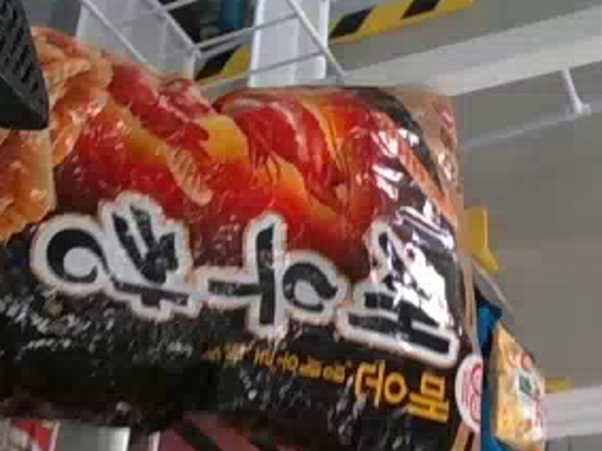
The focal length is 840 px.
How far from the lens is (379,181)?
0.946ft

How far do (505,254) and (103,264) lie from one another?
1431mm

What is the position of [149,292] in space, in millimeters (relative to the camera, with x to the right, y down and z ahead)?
(-44, 20, 251)

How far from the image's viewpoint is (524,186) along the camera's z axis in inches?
62.56

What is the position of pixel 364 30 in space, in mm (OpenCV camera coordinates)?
(155, -454, 2037)

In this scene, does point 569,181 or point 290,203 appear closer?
point 290,203

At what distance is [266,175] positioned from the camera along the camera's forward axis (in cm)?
27.6

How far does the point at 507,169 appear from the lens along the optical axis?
1.620m

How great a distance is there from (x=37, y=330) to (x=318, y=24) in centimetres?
174.5

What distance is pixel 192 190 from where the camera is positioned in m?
0.267

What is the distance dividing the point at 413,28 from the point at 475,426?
5.869ft

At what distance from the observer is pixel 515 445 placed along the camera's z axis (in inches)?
50.54

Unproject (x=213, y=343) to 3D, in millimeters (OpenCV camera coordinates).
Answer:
(-25, 35, 249)

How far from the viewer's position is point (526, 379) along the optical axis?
1.319 meters

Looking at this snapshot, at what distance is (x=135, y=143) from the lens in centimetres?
26.6

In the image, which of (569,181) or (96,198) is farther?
(569,181)

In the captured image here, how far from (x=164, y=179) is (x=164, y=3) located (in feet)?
6.947

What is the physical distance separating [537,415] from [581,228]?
38.8cm

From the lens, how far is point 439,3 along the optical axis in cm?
195.6

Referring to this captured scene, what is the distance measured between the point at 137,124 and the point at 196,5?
7.218ft
